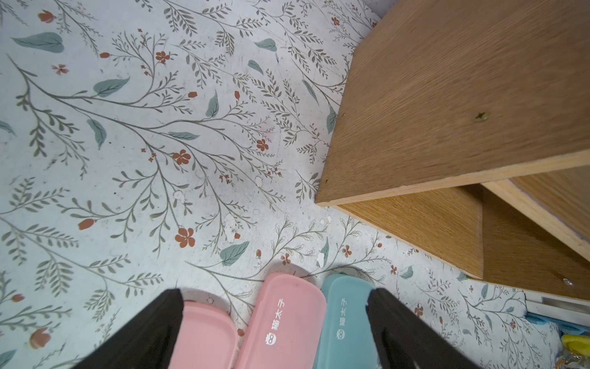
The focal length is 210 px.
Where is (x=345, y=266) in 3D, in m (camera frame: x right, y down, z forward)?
(0.080, 0.098, 0.257)

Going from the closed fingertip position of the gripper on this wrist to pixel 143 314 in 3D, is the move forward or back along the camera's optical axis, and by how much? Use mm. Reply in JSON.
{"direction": "back", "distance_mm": 20}

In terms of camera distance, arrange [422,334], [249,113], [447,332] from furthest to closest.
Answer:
[447,332] > [249,113] > [422,334]

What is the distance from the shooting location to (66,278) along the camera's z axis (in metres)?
0.163

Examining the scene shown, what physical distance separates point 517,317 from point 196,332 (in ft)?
1.762

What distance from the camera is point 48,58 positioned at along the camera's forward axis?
7.23 inches

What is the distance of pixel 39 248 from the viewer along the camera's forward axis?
0.525ft

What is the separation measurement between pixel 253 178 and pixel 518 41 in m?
0.214

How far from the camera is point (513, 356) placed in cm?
34.3

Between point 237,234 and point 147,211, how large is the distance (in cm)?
8.5

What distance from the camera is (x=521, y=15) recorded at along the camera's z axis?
119 millimetres

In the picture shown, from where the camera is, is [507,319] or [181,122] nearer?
[181,122]

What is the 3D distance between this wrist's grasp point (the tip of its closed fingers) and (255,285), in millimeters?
133

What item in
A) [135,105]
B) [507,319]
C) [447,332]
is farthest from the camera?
[507,319]

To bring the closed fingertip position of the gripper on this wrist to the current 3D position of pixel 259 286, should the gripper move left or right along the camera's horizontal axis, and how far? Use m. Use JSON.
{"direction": "left", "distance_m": 0.023}

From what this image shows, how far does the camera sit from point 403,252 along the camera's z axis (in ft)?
0.967

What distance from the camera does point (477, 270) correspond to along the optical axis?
12.41 inches

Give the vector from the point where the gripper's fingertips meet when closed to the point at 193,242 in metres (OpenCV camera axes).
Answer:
(-0.085, 0.004, 0.105)

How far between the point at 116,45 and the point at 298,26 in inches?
8.90

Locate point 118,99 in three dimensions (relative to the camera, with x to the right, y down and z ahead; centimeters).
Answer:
(-15.6, -7.5, 19.9)

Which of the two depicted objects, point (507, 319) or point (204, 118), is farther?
point (507, 319)

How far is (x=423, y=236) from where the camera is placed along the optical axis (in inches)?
11.26

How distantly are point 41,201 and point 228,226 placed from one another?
149 millimetres

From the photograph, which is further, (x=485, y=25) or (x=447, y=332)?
(x=447, y=332)

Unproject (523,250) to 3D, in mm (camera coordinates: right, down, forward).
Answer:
(339, 89, 288)

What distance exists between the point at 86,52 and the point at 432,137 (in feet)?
1.005

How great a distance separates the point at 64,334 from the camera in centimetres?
15.7
